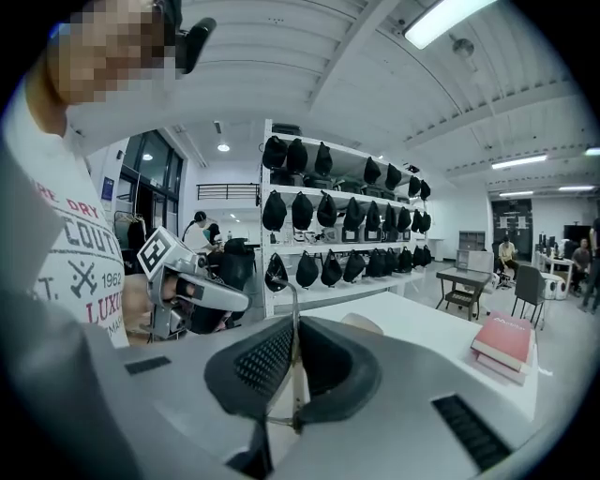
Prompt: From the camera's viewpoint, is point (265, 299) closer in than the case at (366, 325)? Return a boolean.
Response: False

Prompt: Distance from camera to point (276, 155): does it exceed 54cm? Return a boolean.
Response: True

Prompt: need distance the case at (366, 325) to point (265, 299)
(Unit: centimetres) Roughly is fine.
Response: 69

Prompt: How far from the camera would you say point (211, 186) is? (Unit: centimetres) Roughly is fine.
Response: 532

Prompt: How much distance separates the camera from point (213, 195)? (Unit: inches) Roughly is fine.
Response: 213

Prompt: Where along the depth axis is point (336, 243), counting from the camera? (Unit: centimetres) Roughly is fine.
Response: 124

